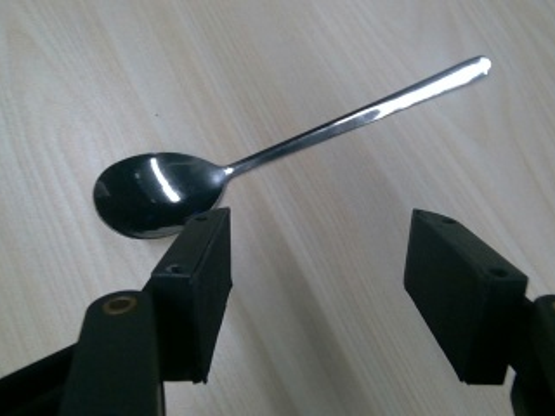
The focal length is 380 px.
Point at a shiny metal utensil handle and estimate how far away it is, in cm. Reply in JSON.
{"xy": [470, 71], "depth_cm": 17.8}
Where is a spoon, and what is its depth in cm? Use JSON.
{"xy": [156, 188], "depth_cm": 14.6}
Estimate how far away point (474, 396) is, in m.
0.155
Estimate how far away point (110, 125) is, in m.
0.163
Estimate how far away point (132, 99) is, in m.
0.166
